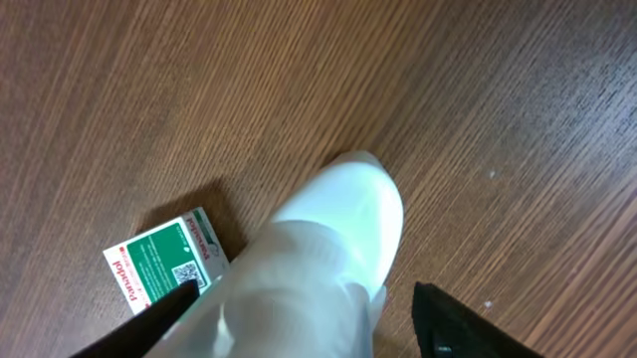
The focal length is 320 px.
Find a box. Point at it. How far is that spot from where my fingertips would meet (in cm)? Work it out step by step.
Where the fingertips would meet: at (314, 296), depth ~ 9.5 cm
Box: at (171, 255), depth ~ 15.7 cm
Forward = object depth - fingertip depth = 15.7 - 9.5 = 6.2 cm
Right of the fingertips ~ -7.0 cm
Down from the fingertips ~ 0.3 cm
Total distance = sqrt(forward**2 + right**2 + down**2) = sqrt(6.2**2 + (-7.0)**2 + 0.3**2) = 9.4 cm
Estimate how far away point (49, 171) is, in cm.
19.0
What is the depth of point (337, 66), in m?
0.160
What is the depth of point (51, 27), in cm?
17.8
